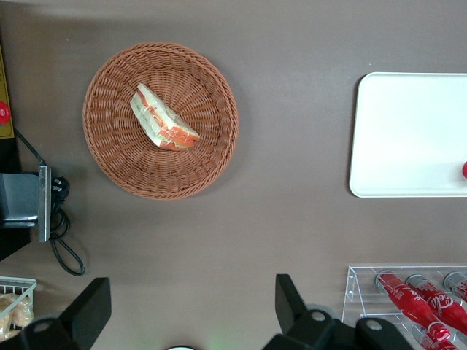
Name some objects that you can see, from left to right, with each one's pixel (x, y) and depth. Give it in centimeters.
- red emergency stop button: [5, 114]; 53.3 cm
- plastic-wrapped bread: [22, 313]; 61.1 cm
- white wire basket: [23, 287]; 62.8 cm
- wrapped sandwich: [166, 129]; 46.7 cm
- brown wicker basket: [191, 85]; 56.3 cm
- clear plastic bin: [363, 298]; 68.9 cm
- red cola bottle: [409, 302]; 56.4 cm
- white rectangular tray: [410, 140]; 61.3 cm

